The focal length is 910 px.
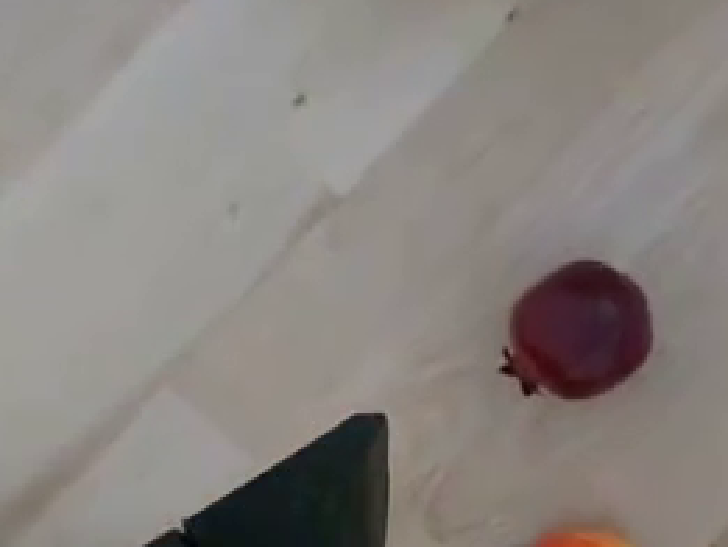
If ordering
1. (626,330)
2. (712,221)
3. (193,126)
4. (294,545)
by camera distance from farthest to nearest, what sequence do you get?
(193,126) → (712,221) → (626,330) → (294,545)

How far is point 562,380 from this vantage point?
0.976 ft

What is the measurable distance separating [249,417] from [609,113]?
17.8 cm

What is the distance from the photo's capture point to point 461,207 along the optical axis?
1.115 feet

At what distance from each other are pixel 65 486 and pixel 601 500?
0.203 metres

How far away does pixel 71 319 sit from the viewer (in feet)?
1.193

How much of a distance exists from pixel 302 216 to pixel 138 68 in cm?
8.4

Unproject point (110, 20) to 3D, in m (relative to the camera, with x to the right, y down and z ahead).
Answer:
(-0.093, -0.095, 0.362)

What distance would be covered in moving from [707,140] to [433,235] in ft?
0.358

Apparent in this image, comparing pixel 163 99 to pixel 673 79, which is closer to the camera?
pixel 673 79

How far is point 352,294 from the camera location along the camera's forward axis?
1.136 ft

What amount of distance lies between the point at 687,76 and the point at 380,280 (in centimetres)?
13.9

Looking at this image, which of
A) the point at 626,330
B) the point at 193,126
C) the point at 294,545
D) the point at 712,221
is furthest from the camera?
the point at 193,126

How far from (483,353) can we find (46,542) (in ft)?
0.594

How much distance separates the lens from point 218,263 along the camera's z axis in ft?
1.163

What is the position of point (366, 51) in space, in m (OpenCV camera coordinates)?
(0.002, -0.083, 0.346)

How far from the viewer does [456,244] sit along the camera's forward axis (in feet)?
1.115

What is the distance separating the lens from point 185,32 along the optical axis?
0.357 meters

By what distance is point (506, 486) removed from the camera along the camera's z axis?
336 millimetres

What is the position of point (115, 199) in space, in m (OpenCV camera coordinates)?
(-0.091, -0.028, 0.361)

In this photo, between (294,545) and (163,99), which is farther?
(163,99)

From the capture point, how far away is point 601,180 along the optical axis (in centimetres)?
33.1

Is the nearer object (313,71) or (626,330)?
(626,330)
